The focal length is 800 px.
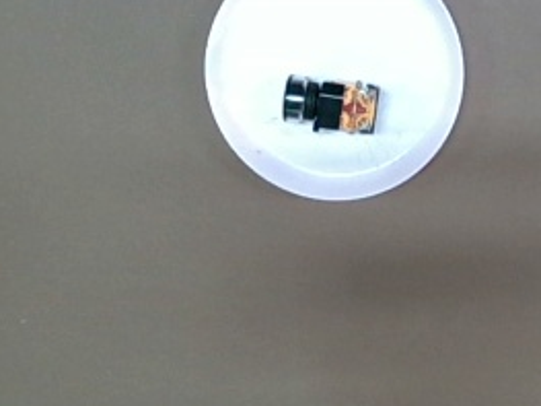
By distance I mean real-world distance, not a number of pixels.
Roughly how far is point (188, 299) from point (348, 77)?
0.218 metres

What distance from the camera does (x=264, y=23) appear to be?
58.3 cm

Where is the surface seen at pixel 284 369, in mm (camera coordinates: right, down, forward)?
(14, 132, 653)

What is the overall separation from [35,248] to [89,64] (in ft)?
0.501

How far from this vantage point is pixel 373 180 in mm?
586

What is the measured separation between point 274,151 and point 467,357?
221 mm

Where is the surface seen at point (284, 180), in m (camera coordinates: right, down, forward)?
(0.012, -0.017, 0.600)

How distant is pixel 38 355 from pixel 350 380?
253mm

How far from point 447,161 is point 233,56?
17.6 centimetres

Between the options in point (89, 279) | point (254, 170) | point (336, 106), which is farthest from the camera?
point (89, 279)

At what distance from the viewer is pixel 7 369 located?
0.699 metres

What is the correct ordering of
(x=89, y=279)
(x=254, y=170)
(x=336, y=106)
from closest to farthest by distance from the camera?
(x=336, y=106) → (x=254, y=170) → (x=89, y=279)

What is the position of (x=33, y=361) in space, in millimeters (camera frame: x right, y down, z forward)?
(-186, 126, 693)

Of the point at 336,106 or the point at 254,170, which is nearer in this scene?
the point at 336,106

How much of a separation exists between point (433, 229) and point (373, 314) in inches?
3.27

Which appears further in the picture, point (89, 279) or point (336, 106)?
point (89, 279)

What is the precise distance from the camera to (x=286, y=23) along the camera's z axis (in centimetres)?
58.1

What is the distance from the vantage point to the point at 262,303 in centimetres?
64.2

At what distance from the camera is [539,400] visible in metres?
0.618

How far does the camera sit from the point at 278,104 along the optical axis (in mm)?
597

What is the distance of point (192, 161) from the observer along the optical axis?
0.623 metres

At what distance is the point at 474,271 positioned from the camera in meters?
0.602

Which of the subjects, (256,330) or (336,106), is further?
(256,330)
